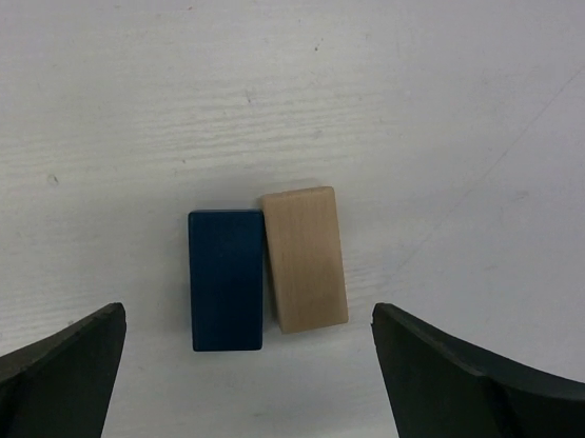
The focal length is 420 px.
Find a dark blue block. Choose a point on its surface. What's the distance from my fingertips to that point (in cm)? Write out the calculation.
Where the fingertips would meet: pixel (252, 305), depth: about 14.9 cm
Dark blue block: pixel (225, 238), depth: about 16.5 cm
Forward = object depth - fingertip depth = 16.5 - 14.9 = 1.6 cm
Right of the fingertips: about -1.1 cm
Down from the fingertips: about -2.4 cm
Total distance = sqrt(forward^2 + right^2 + down^2) = sqrt(1.6^2 + (-1.1)^2 + (-2.4)^2) = 3.1 cm
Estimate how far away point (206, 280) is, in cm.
16.7
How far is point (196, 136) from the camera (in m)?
0.169
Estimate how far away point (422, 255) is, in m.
0.187
